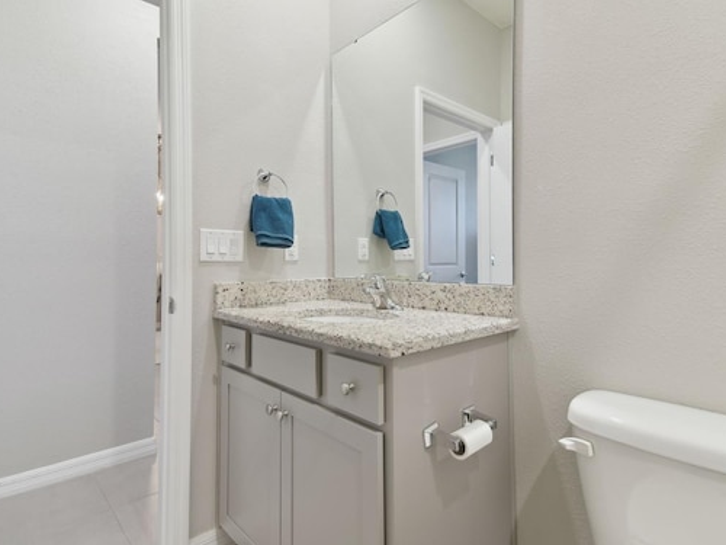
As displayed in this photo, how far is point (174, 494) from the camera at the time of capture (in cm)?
148

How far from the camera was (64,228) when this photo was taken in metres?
2.15

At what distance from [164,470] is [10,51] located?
2071mm

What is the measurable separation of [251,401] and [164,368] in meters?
0.37

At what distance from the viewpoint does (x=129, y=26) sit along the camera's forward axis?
2.29 m

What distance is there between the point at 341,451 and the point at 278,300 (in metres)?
0.83

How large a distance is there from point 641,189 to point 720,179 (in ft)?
0.50

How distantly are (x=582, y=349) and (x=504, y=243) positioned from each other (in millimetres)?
375

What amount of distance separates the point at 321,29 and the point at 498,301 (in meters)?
1.50

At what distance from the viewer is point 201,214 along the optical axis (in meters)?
1.54

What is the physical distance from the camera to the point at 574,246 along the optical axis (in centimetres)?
111

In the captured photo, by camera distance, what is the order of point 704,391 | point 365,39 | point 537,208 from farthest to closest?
point 365,39 > point 537,208 > point 704,391

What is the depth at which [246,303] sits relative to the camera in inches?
64.2

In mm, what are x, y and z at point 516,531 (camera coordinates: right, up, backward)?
(461, -774, -1235)

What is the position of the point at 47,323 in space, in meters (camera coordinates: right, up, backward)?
(-1.58, -0.25, -2.11)

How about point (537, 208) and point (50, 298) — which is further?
point (50, 298)

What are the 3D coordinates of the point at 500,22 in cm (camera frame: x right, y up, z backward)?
(43, 79, -126)

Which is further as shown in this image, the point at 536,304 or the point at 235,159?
the point at 235,159

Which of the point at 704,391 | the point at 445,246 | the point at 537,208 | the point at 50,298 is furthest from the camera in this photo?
the point at 50,298

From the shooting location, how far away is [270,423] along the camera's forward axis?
1292 mm

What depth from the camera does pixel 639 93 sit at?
3.25 feet

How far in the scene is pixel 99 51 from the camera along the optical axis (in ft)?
7.25

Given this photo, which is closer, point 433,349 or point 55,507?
point 433,349
